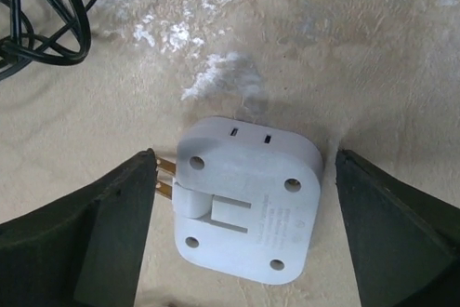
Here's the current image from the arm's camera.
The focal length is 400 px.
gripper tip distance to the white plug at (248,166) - 3 mm.
